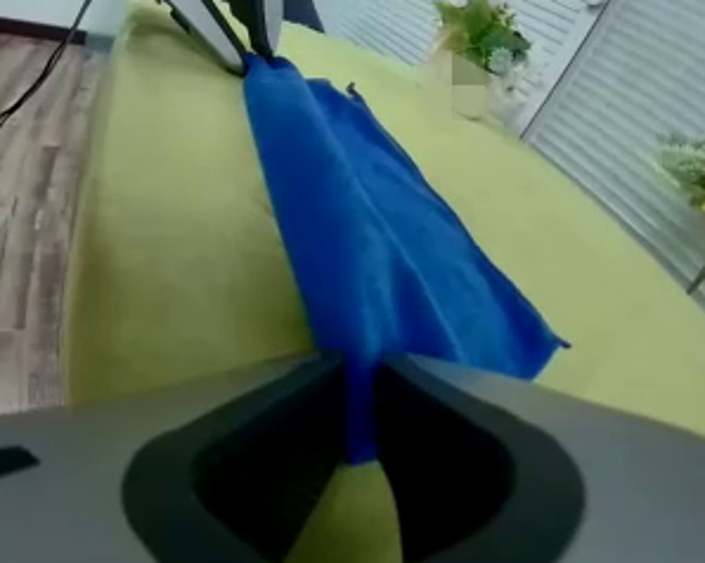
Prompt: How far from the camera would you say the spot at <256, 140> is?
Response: 19.1cm or so.

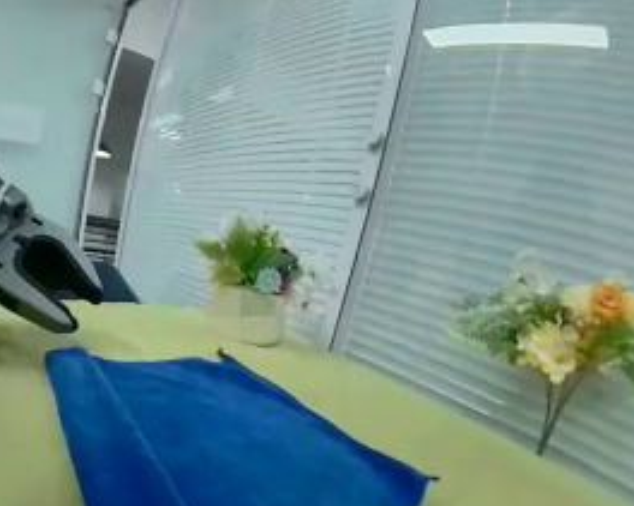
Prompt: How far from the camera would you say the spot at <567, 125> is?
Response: 47.7cm or so.

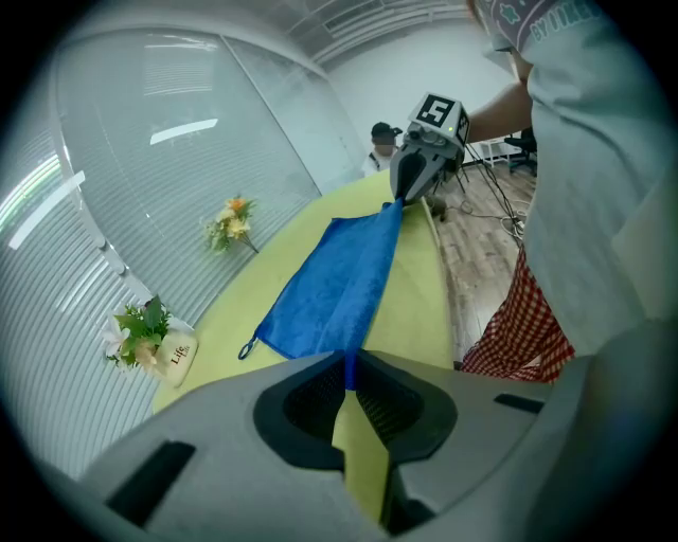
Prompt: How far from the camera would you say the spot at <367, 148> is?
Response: 234.6cm or so.

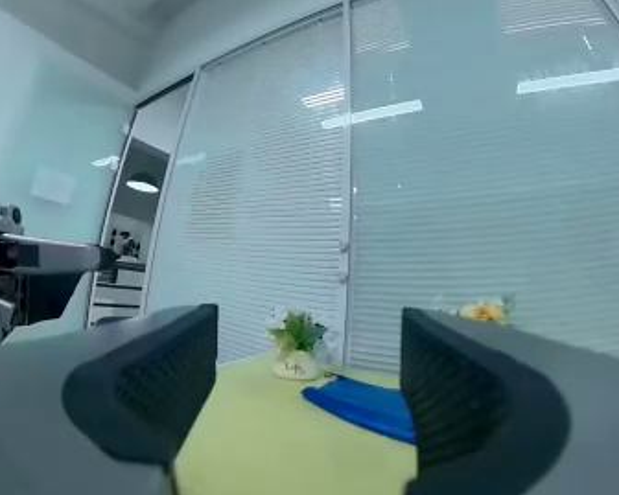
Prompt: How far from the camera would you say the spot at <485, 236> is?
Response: 70.1cm or so.

